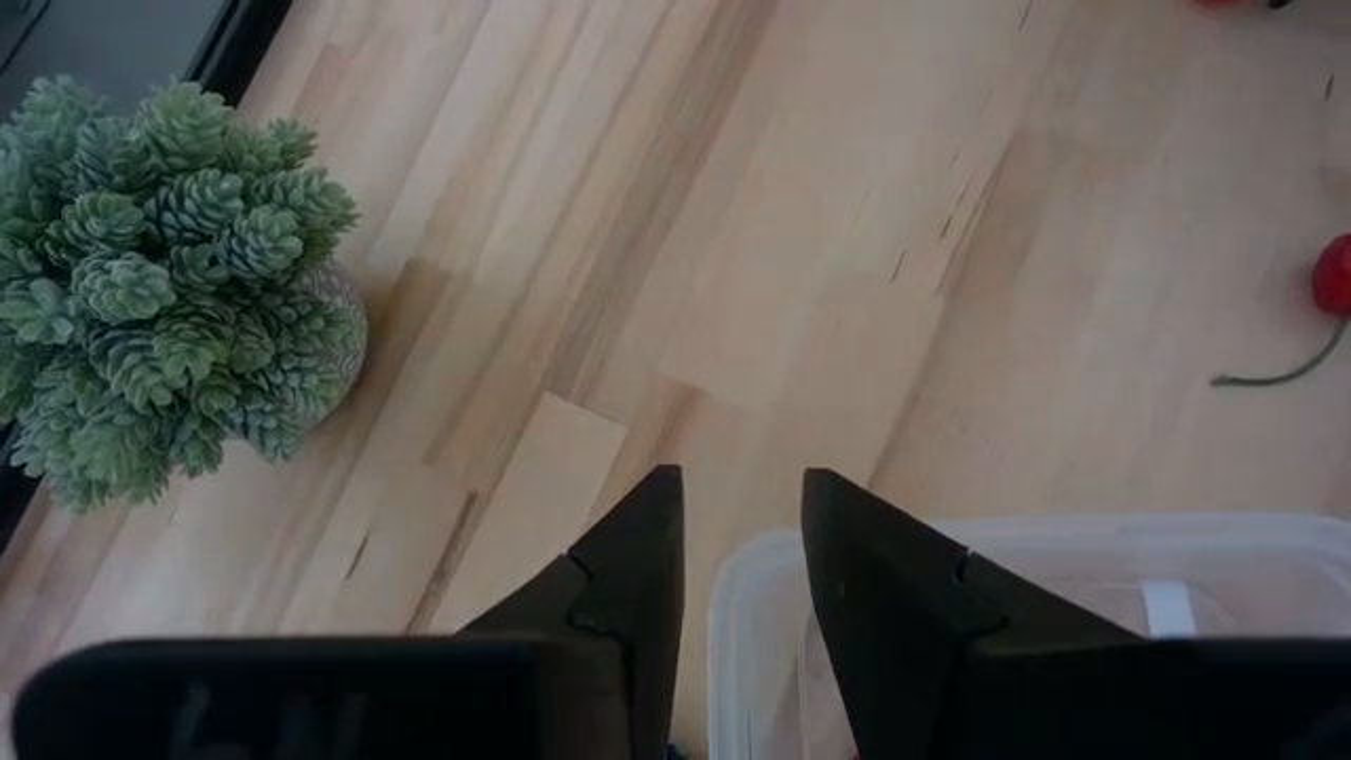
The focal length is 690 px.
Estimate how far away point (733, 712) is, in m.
0.240
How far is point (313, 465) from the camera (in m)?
0.312
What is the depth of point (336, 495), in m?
0.306
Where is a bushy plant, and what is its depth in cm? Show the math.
Position in the image: (176, 222)
Opposite edges: (180, 85), (180, 469)
Size in the image = 469 - 85 = 384 px
Real size ≈ 13.0 cm
Distance from the camera = focal length * real size / size in the image = 690 * 13.0 / 384 = 23.4 cm
